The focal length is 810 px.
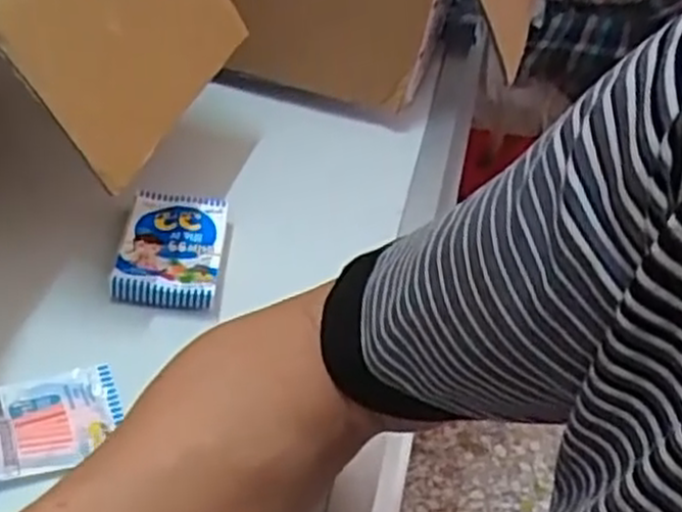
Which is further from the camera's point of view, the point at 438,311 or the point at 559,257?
the point at 438,311

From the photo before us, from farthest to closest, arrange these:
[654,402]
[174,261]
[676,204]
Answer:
[174,261] > [654,402] > [676,204]

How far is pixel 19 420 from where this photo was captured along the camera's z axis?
1.388 ft

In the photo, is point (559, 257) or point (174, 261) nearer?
point (559, 257)

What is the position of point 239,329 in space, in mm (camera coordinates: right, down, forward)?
(-46, 33, 363)

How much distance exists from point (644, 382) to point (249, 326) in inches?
6.54

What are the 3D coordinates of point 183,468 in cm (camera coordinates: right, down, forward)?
(-5.9, 8.0, 29.8)

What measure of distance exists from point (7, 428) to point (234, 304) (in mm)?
409

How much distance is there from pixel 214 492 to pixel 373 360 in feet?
0.272

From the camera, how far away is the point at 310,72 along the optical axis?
4.222 feet

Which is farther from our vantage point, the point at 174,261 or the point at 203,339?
the point at 174,261

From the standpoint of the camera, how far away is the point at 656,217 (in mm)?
253

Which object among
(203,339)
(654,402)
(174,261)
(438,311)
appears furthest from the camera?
(174,261)

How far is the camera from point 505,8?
0.867 m

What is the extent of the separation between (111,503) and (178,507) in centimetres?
2.6

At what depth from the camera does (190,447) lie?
0.303 meters

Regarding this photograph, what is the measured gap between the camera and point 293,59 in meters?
1.220

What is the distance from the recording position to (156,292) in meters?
0.511

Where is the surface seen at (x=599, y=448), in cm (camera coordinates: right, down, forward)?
(9.4, 7.0, 30.9)

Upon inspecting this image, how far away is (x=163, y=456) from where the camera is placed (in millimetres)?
298

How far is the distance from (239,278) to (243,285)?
11 millimetres

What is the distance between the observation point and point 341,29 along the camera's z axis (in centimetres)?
123.9

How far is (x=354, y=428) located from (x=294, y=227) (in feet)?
1.514
